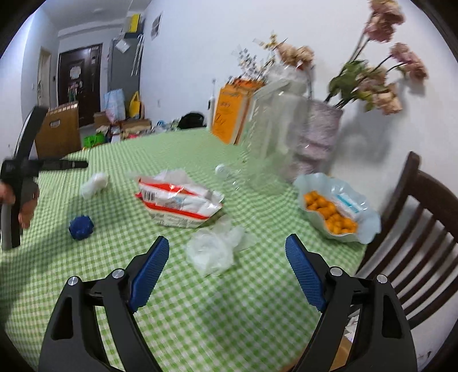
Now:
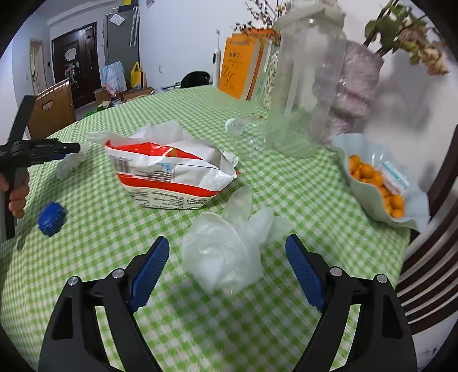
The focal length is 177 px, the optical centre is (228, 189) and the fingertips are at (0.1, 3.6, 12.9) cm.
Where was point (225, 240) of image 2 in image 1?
[213, 243]
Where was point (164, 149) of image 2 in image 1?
[177, 188]
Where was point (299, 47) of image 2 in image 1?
[270, 112]
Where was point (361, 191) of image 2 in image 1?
[312, 217]
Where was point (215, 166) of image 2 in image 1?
[208, 201]
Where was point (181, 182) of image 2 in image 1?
[186, 209]
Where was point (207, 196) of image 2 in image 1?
[202, 219]
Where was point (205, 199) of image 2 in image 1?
[201, 222]
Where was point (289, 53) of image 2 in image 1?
[263, 117]
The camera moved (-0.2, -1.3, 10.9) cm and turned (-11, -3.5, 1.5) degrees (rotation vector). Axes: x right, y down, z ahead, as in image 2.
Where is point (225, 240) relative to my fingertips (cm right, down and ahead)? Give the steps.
Match in image 1: (213, 243)
Lens distortion: small
Without the rotation = (213, 243) rotated by (11, 3.5, -1.5) degrees = (225, 208)
Parallax in y = 208 − 240 = -32 px
Pixels from centre = 208 − 189 = 19 px
Depth = (focal length × move down − pixels from centre × move ahead) ÷ parallax = (177 × (-1.3) − 19 × 10.9) ÷ (-32) = (-230.1 − 207.1) ÷ (-32) = -437.2 ÷ (-32) = 13.7 cm
Right of the camera ≈ -0.2 cm
Down from the camera ≈ 4.1 cm
Offset = (right, down, depth) − fingertips = (-0.2, 4.1, 13.7) − (0.1, 3.6, 12.9) = (-0.3, 0.5, 0.8) cm
Between the fingers? maybe
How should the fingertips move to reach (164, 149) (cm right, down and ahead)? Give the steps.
Match in image 1: (177, 188)
Lens distortion: too large to triangulate
Depth by eye ≈ 15.6 cm
Right of the camera ≈ -6.0 cm
Down from the camera ≈ -3.8 cm
Offset = (right, down, depth) − fingertips = (-6.0, -3.8, 15.6) − (0.1, 3.6, 12.9) = (-6.1, -7.4, 2.7) cm
Between the fingers? no
